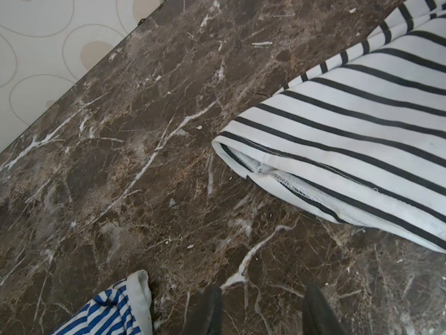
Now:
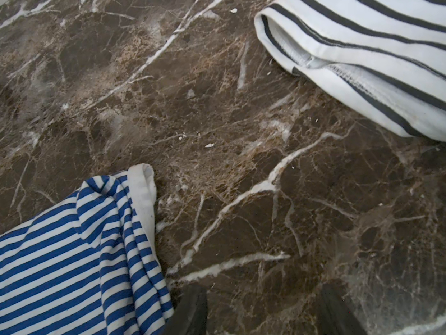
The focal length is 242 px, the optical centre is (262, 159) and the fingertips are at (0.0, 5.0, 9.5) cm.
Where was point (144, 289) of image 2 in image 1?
out of view
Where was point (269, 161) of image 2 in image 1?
[238, 255]
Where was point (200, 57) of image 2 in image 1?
[177, 169]
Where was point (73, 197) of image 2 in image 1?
[84, 311]
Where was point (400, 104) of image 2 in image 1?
[326, 201]
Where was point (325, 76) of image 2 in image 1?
[270, 183]
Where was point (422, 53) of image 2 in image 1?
[336, 160]
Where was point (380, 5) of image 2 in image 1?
[304, 119]
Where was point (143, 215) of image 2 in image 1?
[141, 320]
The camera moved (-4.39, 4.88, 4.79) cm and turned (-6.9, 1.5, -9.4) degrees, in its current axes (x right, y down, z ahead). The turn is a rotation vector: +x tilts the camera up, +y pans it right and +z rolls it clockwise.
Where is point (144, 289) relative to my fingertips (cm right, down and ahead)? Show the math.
Same point in image 1: out of view, so can't triangulate
Estimated depth ~ 16.0 cm
Right of the camera ~ -7.8 cm
Down from the camera ~ 8.0 cm
From the fingertips = (right, down, depth) - fingertips = (-7.8, 8.0, 16.0) - (0.0, 5.0, 9.5) = (-7.8, 3.0, 6.5) cm
Would the fingertips close on that exact spot? no
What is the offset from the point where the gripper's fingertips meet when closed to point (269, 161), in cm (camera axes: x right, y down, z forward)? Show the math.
Same point in image 1: (238, 255)
Lens distortion: small, but non-square pixels can throw off triangulation
Estimated depth ~ 17.9 cm
Right of the camera = (x - centre x) * depth / focal length = (269 - 262) * 17.9 / 242 = 0.5 cm
Down from the camera = (y - centre y) * depth / focal length = (161 - 159) * 17.9 / 242 = 0.1 cm
From the fingertips = (right, down, depth) - fingertips = (0.5, 0.1, 17.9) - (0.0, 5.0, 9.5) = (0.5, -4.9, 8.4) cm
Would the fingertips close on that exact spot? no
